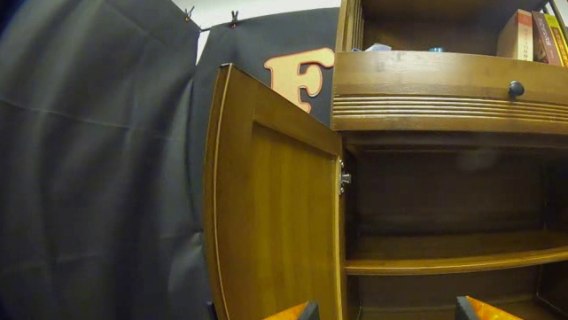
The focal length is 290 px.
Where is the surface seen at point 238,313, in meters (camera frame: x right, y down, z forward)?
(-0.041, 0.117, 0.172)

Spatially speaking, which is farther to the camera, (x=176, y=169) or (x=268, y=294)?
(x=176, y=169)

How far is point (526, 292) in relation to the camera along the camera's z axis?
1.747 ft

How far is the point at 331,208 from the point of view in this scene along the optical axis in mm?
408

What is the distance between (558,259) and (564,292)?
32.2 cm

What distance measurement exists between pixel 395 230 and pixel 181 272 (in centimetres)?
74.2

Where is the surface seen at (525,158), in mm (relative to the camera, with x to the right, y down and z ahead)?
(645, -16, 566)

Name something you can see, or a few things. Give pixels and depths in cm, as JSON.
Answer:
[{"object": "shoe cabinet", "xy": [478, 110], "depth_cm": 34.1}, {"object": "dark knob", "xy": [516, 89], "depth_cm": 31.1}]

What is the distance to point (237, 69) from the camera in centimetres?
18.8

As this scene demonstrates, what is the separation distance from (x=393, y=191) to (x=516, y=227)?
381 mm

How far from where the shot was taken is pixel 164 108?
0.96 metres

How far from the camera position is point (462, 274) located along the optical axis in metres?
0.62

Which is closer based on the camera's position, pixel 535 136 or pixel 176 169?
pixel 535 136

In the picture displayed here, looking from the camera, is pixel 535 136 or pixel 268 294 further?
pixel 535 136

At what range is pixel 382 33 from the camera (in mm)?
786

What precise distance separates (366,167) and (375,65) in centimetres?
37.1

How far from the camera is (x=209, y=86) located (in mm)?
1125

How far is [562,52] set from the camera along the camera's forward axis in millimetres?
392
